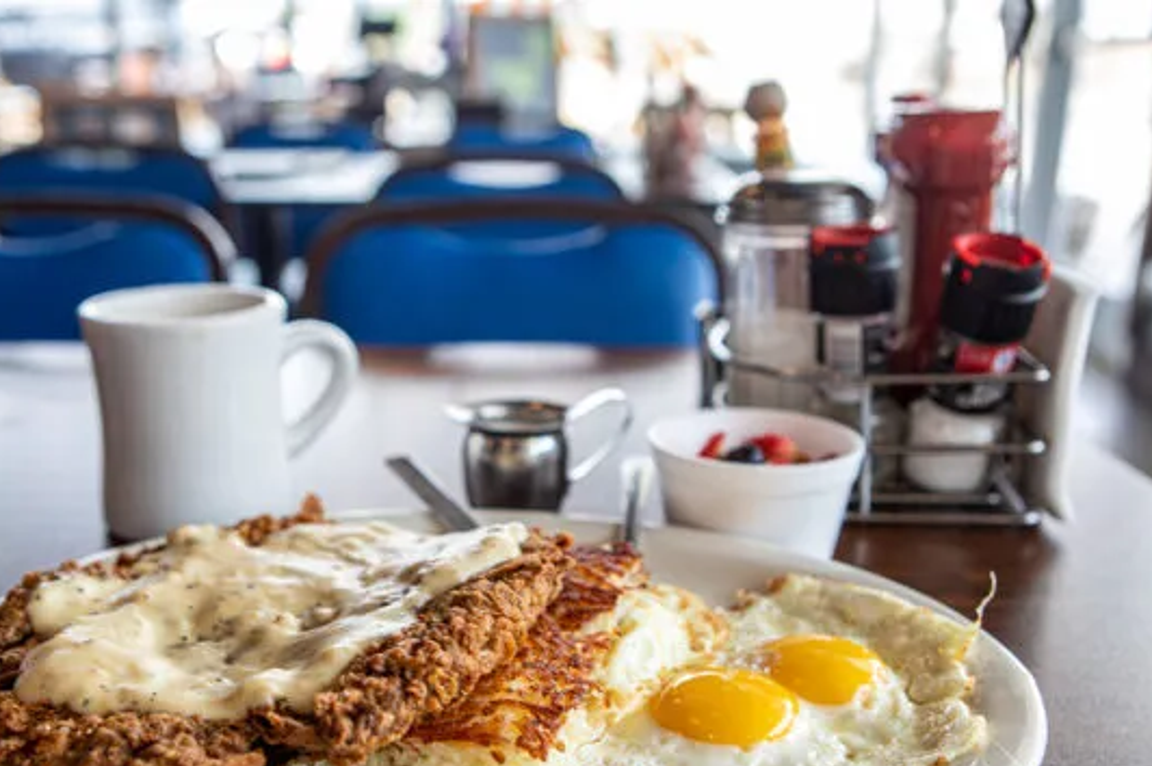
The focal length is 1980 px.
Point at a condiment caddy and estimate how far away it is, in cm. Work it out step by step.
Position in the image: (893, 455)
Edges: (702, 355), (1040, 511)
Size in the image = √((1040 - 702)² + (511 - 355)²) = 372 px
Physical size ≈ 15.6 cm
Depth = focal length · physical size / size in the image = 1980 · 15.6 / 372 = 83.0 cm
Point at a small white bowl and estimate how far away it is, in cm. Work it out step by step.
Position in the image: (763, 485)
Edges: (657, 461), (849, 492)
Size in the image = √((849 - 657)² + (492 - 461)²) = 194 px
Physical size ≈ 7.4 cm
Depth = focal length · physical size / size in the image = 1980 · 7.4 / 194 = 75.5 cm
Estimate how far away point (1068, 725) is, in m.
0.658
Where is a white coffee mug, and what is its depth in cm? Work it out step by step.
Position in the image: (202, 401)
Edges: (141, 537), (254, 288)
Size in the image = √((254 - 141)² + (537 - 288)²) = 273 px
Physical size ≈ 10.6 cm
Depth = focal length · physical size / size in the image = 1980 · 10.6 / 273 = 76.9 cm
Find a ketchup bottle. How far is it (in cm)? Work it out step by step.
Position in the image: (938, 208)
Edges: (906, 371), (958, 111)
Size in the image = √((958 - 906)² + (371 - 111)²) = 265 px
Physical size ≈ 11.2 cm
Depth = focal length · physical size / size in the image = 1980 · 11.2 / 265 = 83.7 cm
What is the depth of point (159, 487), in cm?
76.8
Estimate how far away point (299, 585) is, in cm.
64.7
